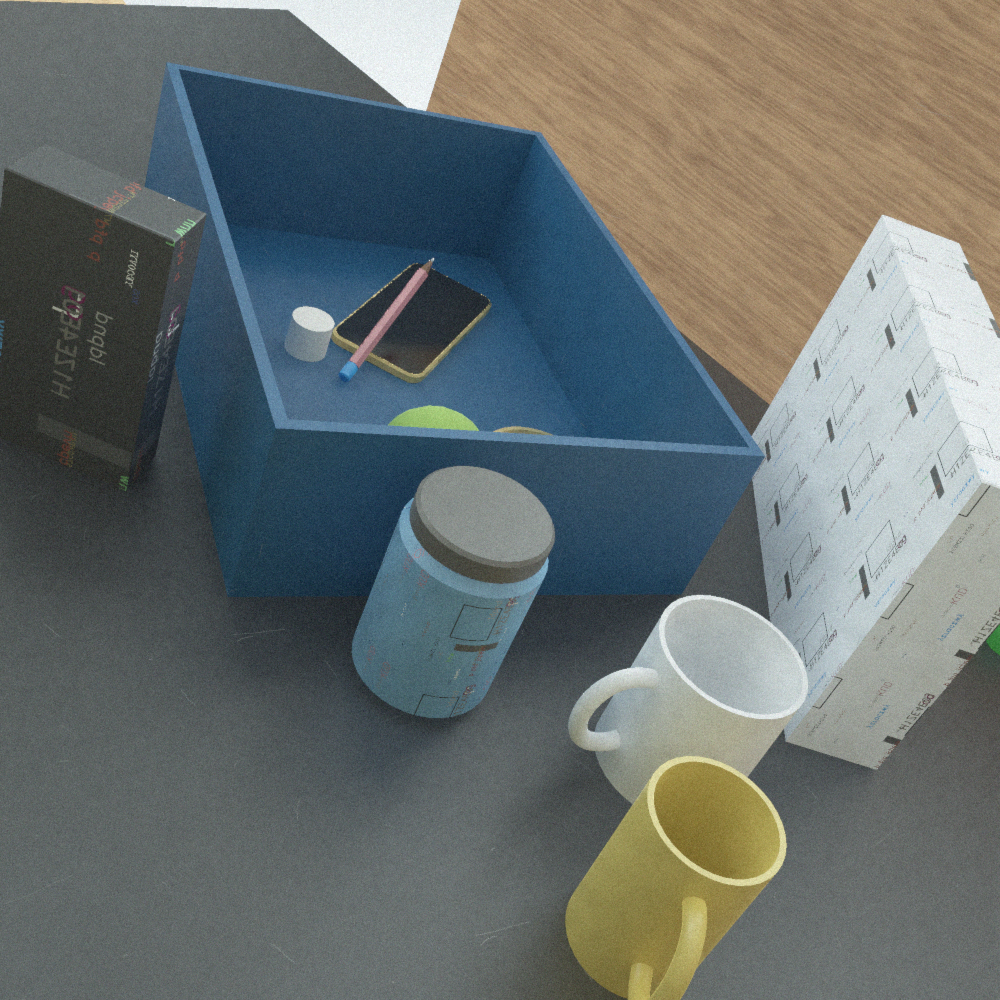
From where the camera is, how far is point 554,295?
3.137ft

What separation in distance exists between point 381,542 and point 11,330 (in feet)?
0.747

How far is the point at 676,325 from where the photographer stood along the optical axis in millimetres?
1419

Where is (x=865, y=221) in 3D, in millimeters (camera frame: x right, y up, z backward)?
(364, 278, -1227)

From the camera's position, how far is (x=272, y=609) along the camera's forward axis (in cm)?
67.5

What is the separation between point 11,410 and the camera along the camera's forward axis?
2.264ft

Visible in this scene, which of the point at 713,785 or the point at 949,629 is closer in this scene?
the point at 713,785

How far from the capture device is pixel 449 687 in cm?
63.3

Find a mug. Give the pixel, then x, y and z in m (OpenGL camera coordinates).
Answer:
(666,888), at (0.071, -0.165, -0.522)

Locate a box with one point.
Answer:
(885, 494)

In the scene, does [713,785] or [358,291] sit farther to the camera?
[358,291]

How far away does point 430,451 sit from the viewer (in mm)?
644

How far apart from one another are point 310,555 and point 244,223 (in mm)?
395

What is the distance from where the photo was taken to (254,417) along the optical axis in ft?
2.080

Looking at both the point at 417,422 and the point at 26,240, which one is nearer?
the point at 26,240

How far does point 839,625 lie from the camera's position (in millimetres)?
712

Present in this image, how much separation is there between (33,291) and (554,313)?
0.426 metres

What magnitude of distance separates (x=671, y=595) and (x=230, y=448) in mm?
303

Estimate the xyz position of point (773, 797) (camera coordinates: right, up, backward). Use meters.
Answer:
(0.155, -0.168, -0.696)
